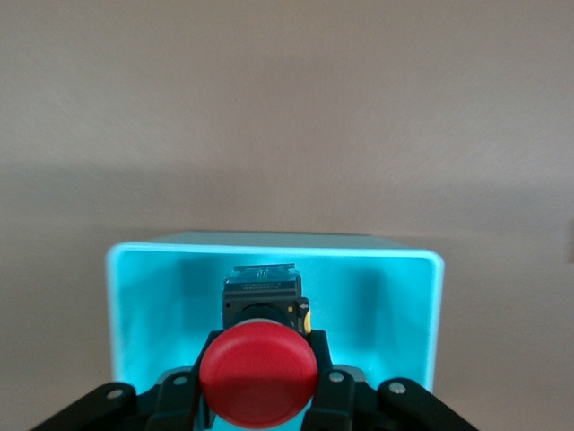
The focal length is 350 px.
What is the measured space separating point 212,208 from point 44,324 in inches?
5.38

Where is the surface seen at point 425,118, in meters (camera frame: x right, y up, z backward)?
(0.081, 0.061, -0.208)

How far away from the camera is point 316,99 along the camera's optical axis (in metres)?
0.206

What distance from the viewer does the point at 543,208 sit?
216mm

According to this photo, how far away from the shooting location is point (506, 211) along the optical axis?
21.6 cm

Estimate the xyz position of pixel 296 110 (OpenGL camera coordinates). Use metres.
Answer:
(0.004, 0.065, -0.207)

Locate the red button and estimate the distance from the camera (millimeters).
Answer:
(258, 376), 106 millimeters

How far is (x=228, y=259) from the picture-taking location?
218 mm

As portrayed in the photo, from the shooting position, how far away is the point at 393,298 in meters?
0.196

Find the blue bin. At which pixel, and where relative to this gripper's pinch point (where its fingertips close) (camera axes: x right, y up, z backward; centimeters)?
(144, 306), offset (-6.3, 1.8, -1.1)

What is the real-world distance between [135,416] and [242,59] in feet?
0.600

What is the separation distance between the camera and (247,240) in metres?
0.184

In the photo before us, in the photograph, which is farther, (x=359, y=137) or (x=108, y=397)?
(x=359, y=137)

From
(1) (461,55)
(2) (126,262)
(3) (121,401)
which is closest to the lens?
(3) (121,401)

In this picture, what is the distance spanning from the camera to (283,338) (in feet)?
0.354

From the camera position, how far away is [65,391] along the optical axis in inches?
9.17

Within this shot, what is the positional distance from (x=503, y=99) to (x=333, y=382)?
0.193m

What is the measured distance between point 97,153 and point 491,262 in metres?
0.256

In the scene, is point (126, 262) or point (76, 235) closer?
point (126, 262)
